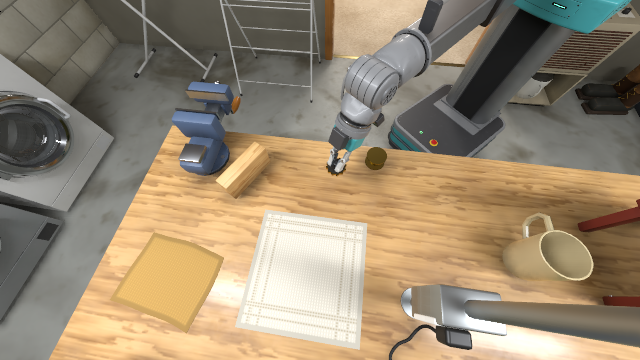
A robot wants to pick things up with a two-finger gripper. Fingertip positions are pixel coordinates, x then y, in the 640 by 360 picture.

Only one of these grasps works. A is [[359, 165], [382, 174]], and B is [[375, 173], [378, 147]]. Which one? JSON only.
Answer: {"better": "B", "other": "slips"}

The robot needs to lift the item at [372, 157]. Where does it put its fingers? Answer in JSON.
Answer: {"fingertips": [[362, 156], [387, 164]]}

